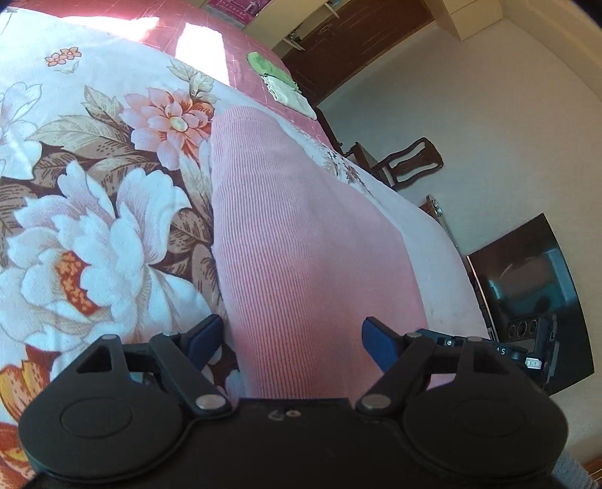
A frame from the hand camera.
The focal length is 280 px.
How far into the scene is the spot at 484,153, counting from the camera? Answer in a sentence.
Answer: The depth of the spot at 484,153 is 1.84 m.
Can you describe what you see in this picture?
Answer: Your gripper is over a bed with a flowered cover and a folded pink ribbed cloth item on it, with a chair, a dark screen and a pale wall beyond.
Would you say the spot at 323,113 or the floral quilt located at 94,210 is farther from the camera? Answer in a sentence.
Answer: Between the spot at 323,113 and the floral quilt located at 94,210, the one lying at greater depth is the spot at 323,113.
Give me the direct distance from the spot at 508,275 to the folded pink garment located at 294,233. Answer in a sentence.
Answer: A straight line from the spot at 508,275 to the folded pink garment located at 294,233 would be 1.95 m long.
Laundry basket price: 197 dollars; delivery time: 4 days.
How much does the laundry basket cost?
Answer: The laundry basket costs 197 dollars.
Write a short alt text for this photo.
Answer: A robot gripper over a folded pink ribbed garment on a floral bedspread.
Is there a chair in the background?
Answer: Yes, a dark wooden chair stands near the wall.
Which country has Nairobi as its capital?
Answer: Kenya
